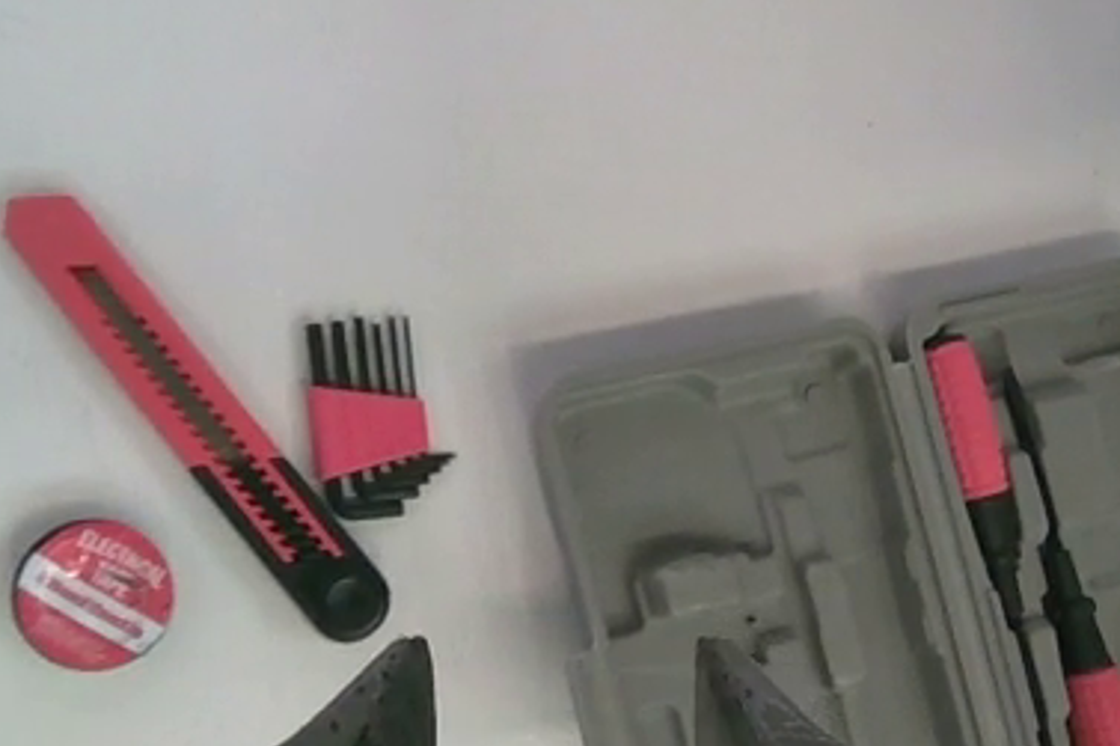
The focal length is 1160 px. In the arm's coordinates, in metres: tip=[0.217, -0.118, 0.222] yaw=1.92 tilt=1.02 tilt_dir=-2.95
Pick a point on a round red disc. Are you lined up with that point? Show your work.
Round red disc: pixel (90, 581)
Spot straight below the gripper: (394, 666)
Offset right in the picture ≈ -0.086 m
Offset up in the picture ≈ 0.024 m
Picture right, in the arm's axes = (cos(yaw), sin(yaw)) = (cos(1.92), sin(1.92)) = (-0.342, 0.940)
Picture up, in the arm's axes = (-sin(yaw), cos(yaw)) = (-0.940, -0.342)
Move = offset right × picture right + offset up × picture up = -0.086 × (-0.342, 0.940) + 0.024 × (-0.940, -0.342) = (0.007, -0.089) m
New position = tip + move = (0.217, -0.118) + (0.007, -0.089) = (0.224, -0.207) m
Length of the move = √(0.007² + (-0.089)²) = 0.089 m
Lined up (within 0.02 m)? 0.089 ≥ 0.02, so no
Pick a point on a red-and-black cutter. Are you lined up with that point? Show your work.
Red-and-black cutter: pixel (117, 313)
Spot straight below the gripper: (394, 666)
Offset right in the picture ≈ -0.083 m
Offset up in the picture ≈ 0.100 m
Picture right, in the arm's axes = (cos(yaw), sin(yaw)) = (cos(1.92), sin(1.92)) = (-0.342, 0.940)
Picture up, in the arm's axes = (-sin(yaw), cos(yaw)) = (-0.940, -0.342)
Move = offset right × picture right + offset up × picture up = -0.083 × (-0.342, 0.940) + 0.100 × (-0.940, -0.342) = (-0.066, -0.112) m
New position = tip + move = (0.217, -0.118) + (-0.066, -0.112) = (0.151, -0.230) m
Length of the move = √((-0.066)² + (-0.112)²) = 0.130 m
Lined up (within 0.02 m)? 0.130 ≥ 0.02, so no
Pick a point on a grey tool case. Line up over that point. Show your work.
Grey tool case: pixel (759, 497)
Spot straight below the gripper: (394, 666)
Offset right in the picture ≈ 0.116 m
Offset up in the picture ≈ 0.053 m
Picture right, in the arm's axes = (cos(yaw), sin(yaw)) = (cos(1.92), sin(1.92)) = (-0.342, 0.940)
Picture up, in the arm's axes = (-sin(yaw), cos(yaw)) = (-0.940, -0.342)
Move = offset right × picture right + offset up × picture up = 0.116 × (-0.342, 0.940) + 0.053 × (-0.940, -0.342) = (-0.089, 0.091) m
New position = tip + move = (0.217, -0.118) + (-0.089, 0.091) = (0.128, -0.027) m
Length of the move = √((-0.089)² + 0.091²) = 0.127 m
Already lined up (within 0.02 m)? 0.127 ≥ 0.02, so no
